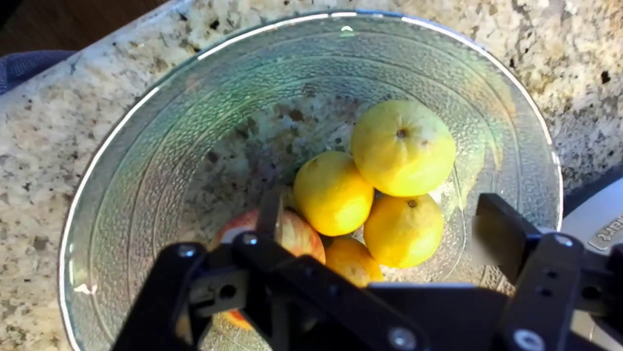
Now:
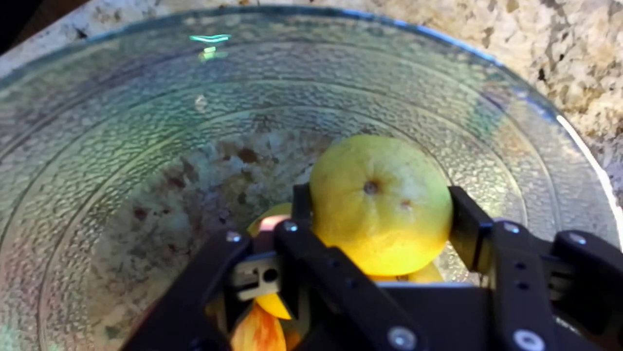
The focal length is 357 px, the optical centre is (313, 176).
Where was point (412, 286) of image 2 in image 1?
on the gripper
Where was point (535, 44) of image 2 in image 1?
[508, 39]
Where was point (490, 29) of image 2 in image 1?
[477, 27]
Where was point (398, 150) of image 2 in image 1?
[416, 109]
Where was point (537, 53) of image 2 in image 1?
[509, 47]
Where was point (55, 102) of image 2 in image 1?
[221, 62]
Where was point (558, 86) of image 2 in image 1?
[524, 72]
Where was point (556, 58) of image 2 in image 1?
[522, 51]
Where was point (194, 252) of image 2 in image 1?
[250, 190]
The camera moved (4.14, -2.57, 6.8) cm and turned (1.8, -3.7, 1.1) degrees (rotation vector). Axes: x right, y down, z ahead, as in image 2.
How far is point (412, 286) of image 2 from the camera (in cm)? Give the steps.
In image 1: it moves with the camera, so can't triangulate
Estimated depth: about 9.7 cm
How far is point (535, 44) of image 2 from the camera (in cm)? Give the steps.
In image 1: (508, 39)
Lens distortion: small
With the camera's turn undone = (508, 39) rotated by (-1.8, 3.7, -1.1) degrees = (534, 43)
Shift in x = 534 - 535 = -1 px, too small to triangulate
Estimated depth: about 21.7 cm
